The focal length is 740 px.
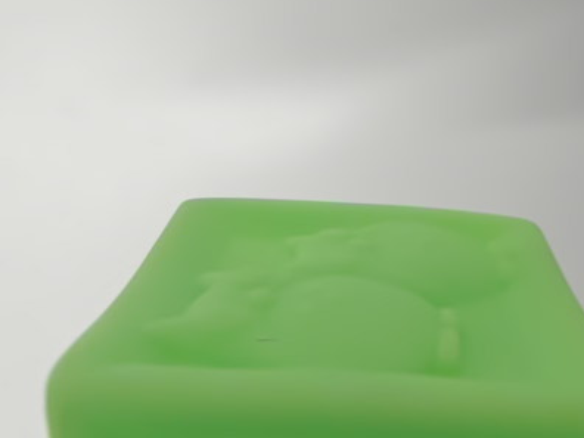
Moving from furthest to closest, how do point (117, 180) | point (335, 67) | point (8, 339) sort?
point (8, 339) > point (117, 180) > point (335, 67)

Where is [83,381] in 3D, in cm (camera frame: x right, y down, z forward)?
(-2.0, 1.6, 7.6)

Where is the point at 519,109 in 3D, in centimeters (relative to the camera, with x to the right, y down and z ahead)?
(8.3, -4.0, 26.7)

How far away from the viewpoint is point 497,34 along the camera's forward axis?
0.260m

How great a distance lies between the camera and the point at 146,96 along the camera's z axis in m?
0.281

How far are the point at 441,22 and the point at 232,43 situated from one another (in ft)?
0.248

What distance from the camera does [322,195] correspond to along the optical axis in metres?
0.285

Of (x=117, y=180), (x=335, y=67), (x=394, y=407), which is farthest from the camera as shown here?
(x=117, y=180)

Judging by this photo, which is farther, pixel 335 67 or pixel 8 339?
pixel 8 339

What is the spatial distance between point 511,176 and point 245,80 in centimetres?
10.5

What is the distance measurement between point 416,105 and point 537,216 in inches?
2.49

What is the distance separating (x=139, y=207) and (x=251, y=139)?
0.169 feet

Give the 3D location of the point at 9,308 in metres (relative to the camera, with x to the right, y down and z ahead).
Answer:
(-0.112, 0.036, 0.313)

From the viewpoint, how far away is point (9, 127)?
0.952 feet

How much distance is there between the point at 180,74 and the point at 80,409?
8.45 inches

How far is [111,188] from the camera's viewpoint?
0.293 metres

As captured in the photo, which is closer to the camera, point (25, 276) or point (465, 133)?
point (465, 133)

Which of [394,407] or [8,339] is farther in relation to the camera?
[8,339]

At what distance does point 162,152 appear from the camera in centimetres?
28.7

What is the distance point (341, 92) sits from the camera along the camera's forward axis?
0.273m

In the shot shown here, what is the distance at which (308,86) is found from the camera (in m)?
0.273

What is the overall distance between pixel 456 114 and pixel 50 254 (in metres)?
0.166

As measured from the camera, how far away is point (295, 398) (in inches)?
2.90
